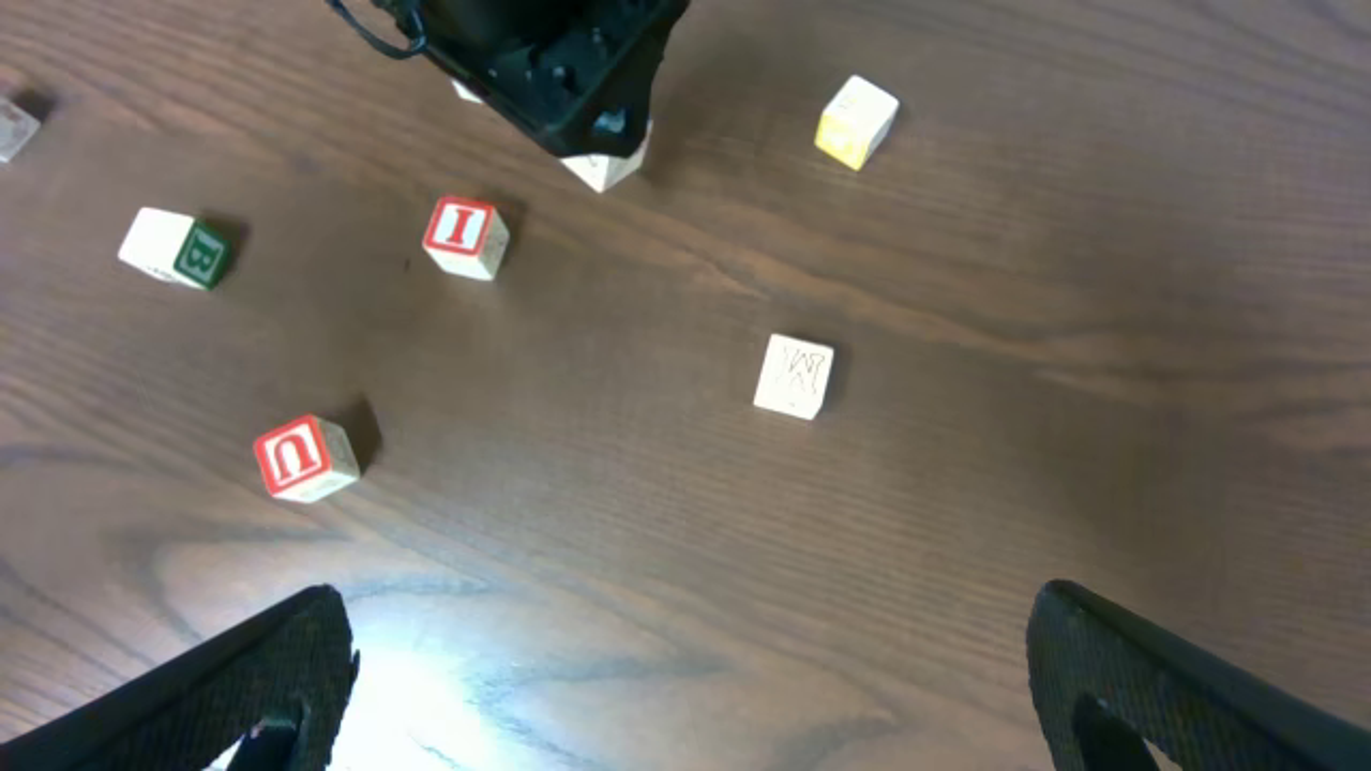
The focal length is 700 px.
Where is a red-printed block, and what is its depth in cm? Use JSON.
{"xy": [307, 461], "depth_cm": 31.9}
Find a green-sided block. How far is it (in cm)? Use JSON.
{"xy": [202, 260], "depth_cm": 36.8}
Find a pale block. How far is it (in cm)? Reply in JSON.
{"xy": [797, 365], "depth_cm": 32.5}
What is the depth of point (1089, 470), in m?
0.337
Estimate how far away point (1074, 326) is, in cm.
35.7
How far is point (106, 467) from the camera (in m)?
0.354
